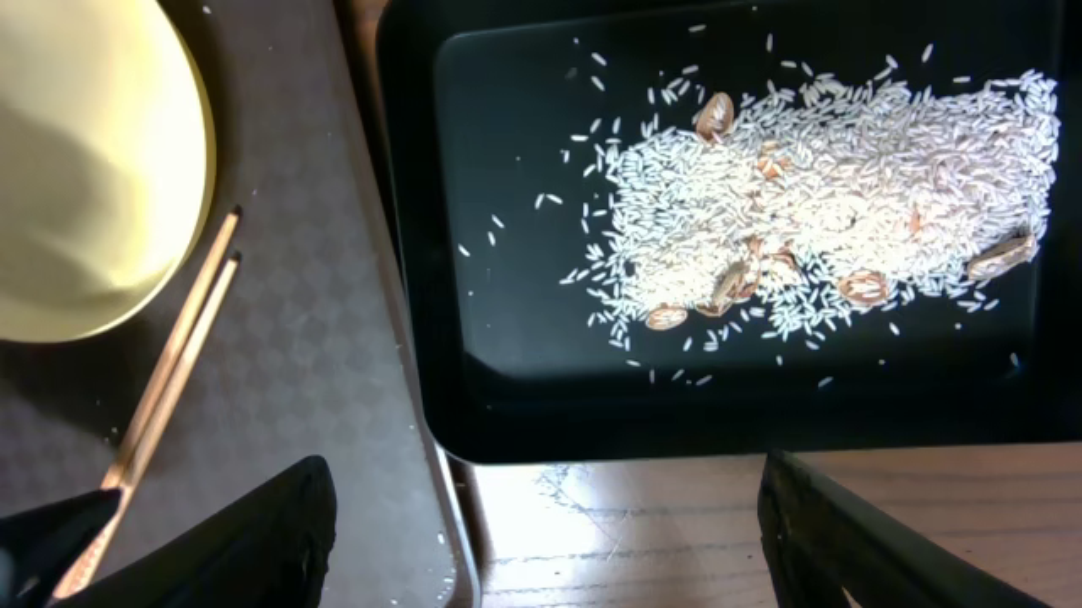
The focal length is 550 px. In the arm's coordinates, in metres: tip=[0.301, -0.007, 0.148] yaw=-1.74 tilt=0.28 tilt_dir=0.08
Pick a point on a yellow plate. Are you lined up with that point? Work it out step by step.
Yellow plate: pixel (107, 127)
Spot straight below the gripper: (562, 325)
Error right in the picture ≈ -0.208 m
Error up in the picture ≈ 0.088 m
Picture right, in the arm's axes = (cos(yaw), sin(yaw)) = (cos(-1.74), sin(-1.74)) = (-0.168, -0.986)
Picture up, in the arm's axes = (-sin(yaw), cos(yaw)) = (0.986, -0.168)
Move = error right * picture right + error up * picture up = -0.208 * (-0.168, -0.986) + 0.088 * (0.986, -0.168) = (0.122, 0.190) m
Goal = tip + move = (0.301, -0.007) + (0.122, 0.190) = (0.423, 0.183) m
Distance to move = sqrt(0.122^2 + 0.190^2) = 0.226 m
Lined up (within 0.02 m)? 0.226 >= 0.02, so no
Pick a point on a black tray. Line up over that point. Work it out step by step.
Black tray: pixel (535, 396)
Spot straight below the gripper: (562, 325)
Error right in the picture ≈ -0.012 m
Error up in the picture ≈ -0.035 m
Picture right, in the arm's axes = (cos(yaw), sin(yaw)) = (cos(-1.74), sin(-1.74)) = (-0.168, -0.986)
Picture up, in the arm's axes = (-sin(yaw), cos(yaw)) = (0.986, -0.168)
Move = error right * picture right + error up * picture up = -0.012 * (-0.168, -0.986) + (-0.035) * (0.986, -0.168) = (-0.032, 0.018) m
Goal = tip + move = (0.301, -0.007) + (-0.032, 0.018) = (0.269, 0.011) m
Distance to move = sqrt((-0.032)^2 + 0.018^2) = 0.037 m
Already lined up (within 0.02 m)? 0.037 >= 0.02, so no
